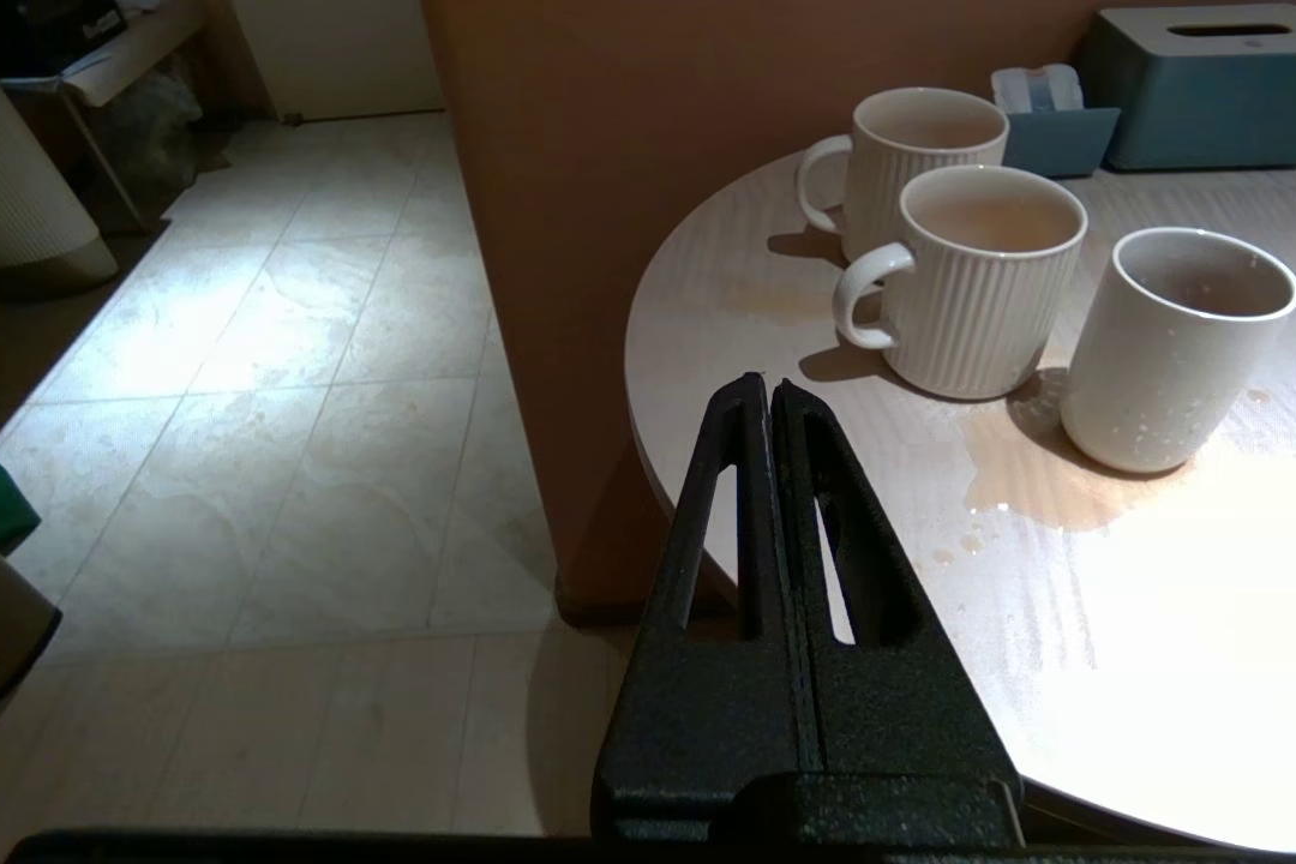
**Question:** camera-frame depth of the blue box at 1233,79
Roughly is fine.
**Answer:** It's 22 inches away.

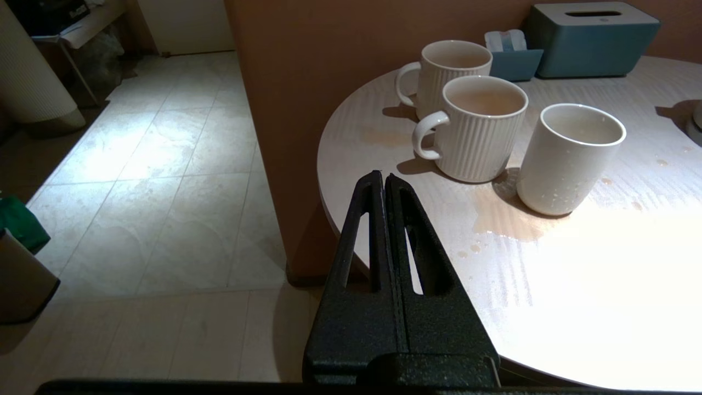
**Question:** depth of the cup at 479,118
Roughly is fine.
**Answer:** It's 15 inches away.

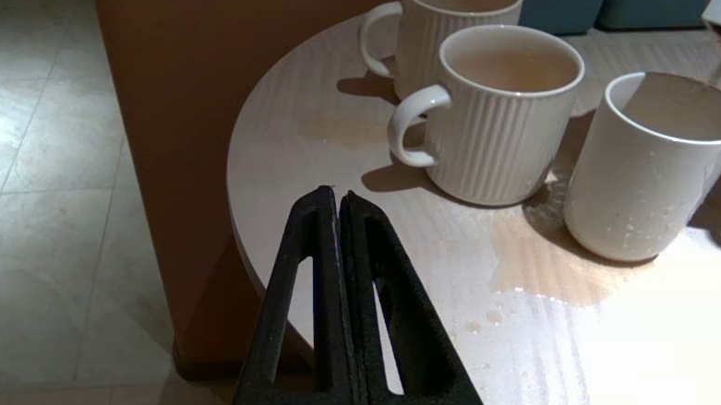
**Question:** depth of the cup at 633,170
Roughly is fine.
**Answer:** It's 14 inches away.

